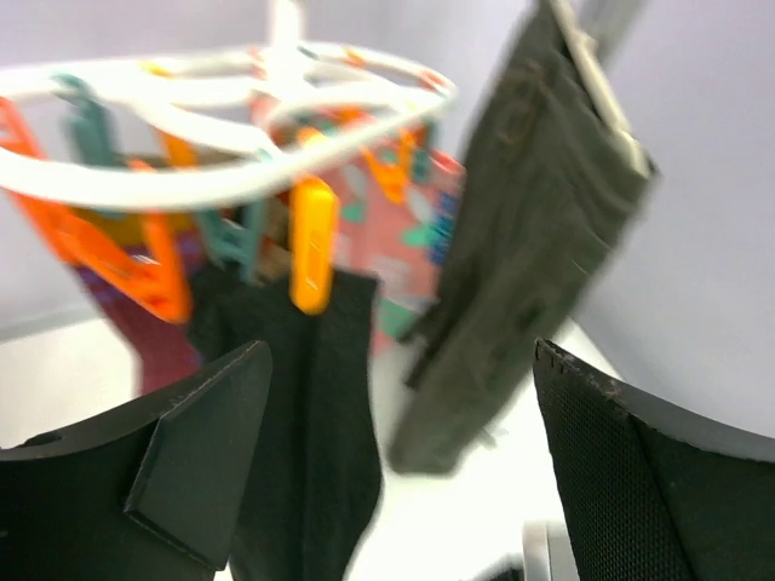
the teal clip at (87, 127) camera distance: 228 mm
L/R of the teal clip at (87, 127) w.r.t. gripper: left
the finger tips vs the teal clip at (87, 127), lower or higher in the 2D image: lower
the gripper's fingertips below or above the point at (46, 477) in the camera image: above
